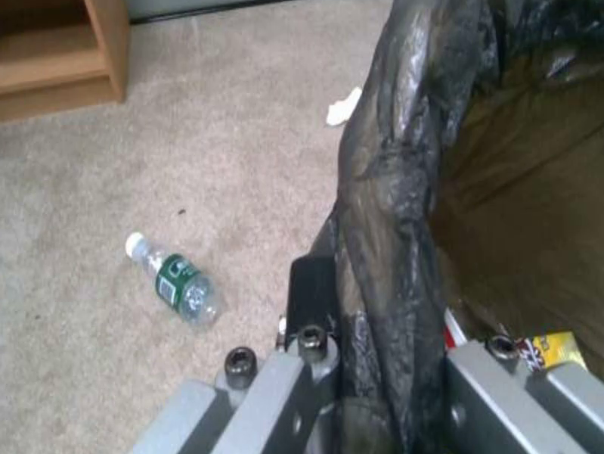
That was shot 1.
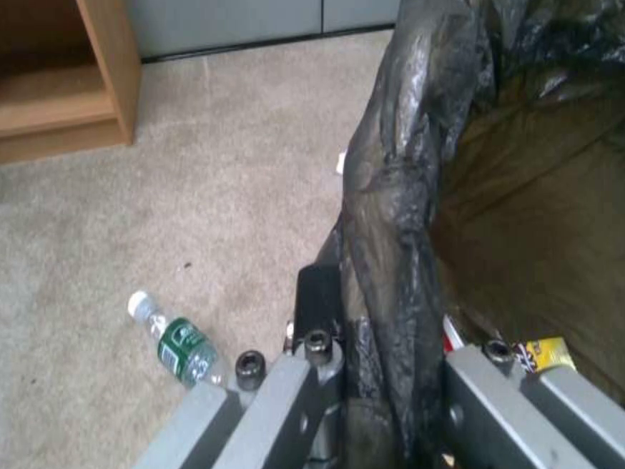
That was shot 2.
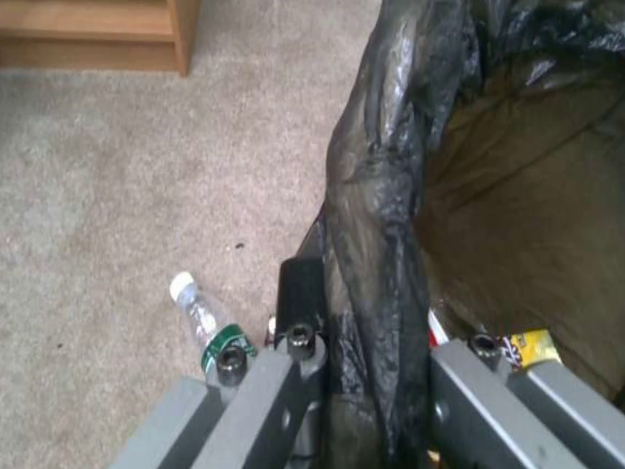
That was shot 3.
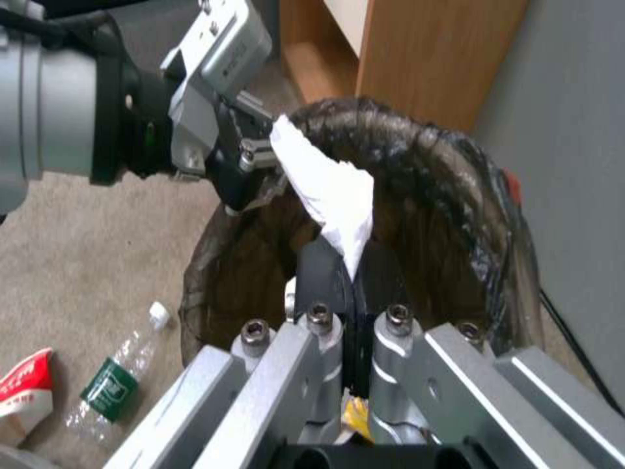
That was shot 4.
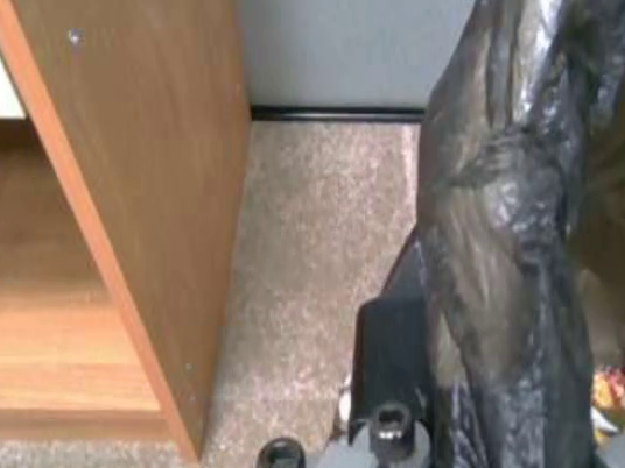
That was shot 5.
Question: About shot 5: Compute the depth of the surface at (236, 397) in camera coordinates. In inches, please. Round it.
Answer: Estimated at 21 inches.

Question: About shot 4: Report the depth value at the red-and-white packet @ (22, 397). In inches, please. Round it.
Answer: Approximately 21 inches.

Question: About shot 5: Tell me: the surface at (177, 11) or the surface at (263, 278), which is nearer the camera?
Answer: The surface at (177, 11) is the nearer one.

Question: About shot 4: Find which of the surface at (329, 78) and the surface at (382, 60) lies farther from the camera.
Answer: The surface at (329, 78) sits farther back.

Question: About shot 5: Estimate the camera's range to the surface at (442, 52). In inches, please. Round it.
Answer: It's roughly 25 inches from the lens.

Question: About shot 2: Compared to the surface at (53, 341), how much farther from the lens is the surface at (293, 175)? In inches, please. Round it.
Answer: It's 8 inches farther away.

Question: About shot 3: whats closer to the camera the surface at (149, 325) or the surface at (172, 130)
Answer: The surface at (149, 325) sits closer.

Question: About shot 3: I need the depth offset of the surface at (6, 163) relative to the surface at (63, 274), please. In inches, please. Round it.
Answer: It's 3 inches deeper.

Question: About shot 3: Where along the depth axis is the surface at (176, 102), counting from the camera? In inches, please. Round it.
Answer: The camera is 29 inches from the surface at (176, 102).

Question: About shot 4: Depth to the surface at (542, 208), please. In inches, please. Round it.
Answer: Estimated at 24 inches.

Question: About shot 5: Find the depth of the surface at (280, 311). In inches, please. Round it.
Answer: Estimated at 23 inches.

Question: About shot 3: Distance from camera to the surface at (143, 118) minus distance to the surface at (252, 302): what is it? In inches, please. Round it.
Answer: Roughly 7 inches.

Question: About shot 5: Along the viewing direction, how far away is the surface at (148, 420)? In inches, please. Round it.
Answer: 21 inches or so.

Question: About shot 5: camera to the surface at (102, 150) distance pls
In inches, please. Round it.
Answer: 14 inches from the camera.

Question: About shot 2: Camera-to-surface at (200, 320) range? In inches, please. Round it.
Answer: Around 24 inches.

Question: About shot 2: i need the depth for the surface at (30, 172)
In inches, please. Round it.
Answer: It's about 34 inches away.

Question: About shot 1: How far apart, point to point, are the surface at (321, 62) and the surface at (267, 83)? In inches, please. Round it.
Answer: Estimated: 7 inches.

